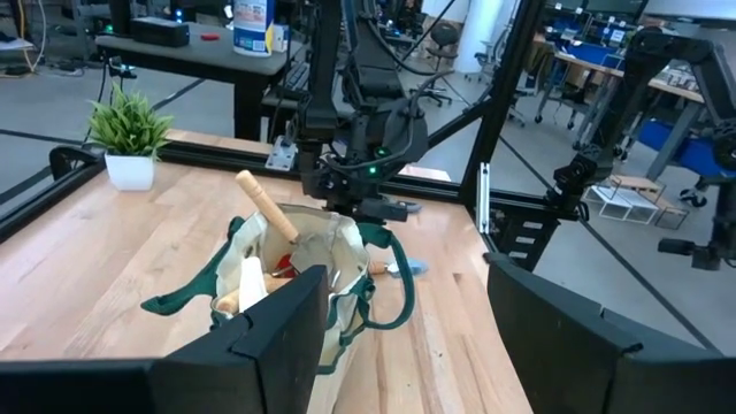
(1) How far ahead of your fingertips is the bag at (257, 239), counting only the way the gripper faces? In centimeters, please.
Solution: The bag: 25.4 centimetres.
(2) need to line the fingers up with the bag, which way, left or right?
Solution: Easy: left.
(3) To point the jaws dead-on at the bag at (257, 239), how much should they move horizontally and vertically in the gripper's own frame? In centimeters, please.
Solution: It's 12.9 centimetres left and 10.4 centimetres down.
